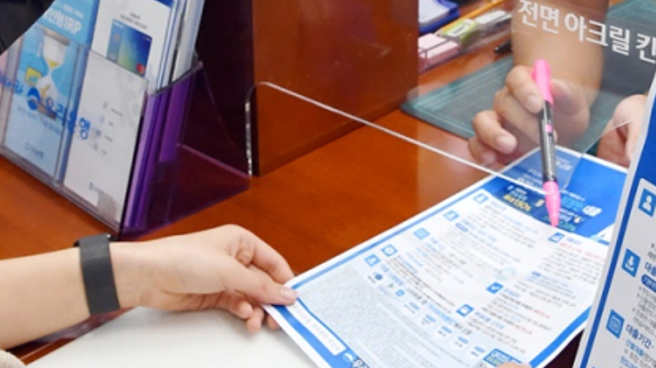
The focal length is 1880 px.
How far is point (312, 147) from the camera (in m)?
1.547
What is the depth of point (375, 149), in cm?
154.6
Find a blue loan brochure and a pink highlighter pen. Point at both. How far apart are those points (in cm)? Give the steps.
Blue loan brochure: pixel (459, 289), depth ≈ 132.3 cm
Pink highlighter pen: pixel (547, 141), depth ≈ 144.2 cm
Difference in the image plane ≈ 12.6 cm
Depth difference = 144.2 − 132.3 = 11.9 cm
Straight-line distance = √(difference in the image plane² + depth difference²) = √(12.6² + 11.9²) = 17.3 cm
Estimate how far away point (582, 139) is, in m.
1.450
